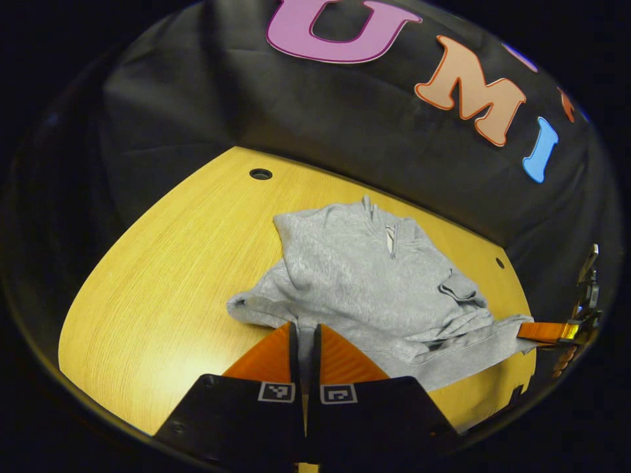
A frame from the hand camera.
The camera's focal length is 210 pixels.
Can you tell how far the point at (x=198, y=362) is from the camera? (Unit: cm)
Looks like 16.0 cm.
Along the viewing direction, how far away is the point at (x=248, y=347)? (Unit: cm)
Its depth is about 19.2 cm.
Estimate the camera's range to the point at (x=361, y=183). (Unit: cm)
Roughly 54.6 cm from the viewpoint.
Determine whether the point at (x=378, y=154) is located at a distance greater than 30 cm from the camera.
Yes
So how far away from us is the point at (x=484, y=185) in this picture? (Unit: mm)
Roughly 420 mm.
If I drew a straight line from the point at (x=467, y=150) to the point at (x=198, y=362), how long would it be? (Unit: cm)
~65.7 cm
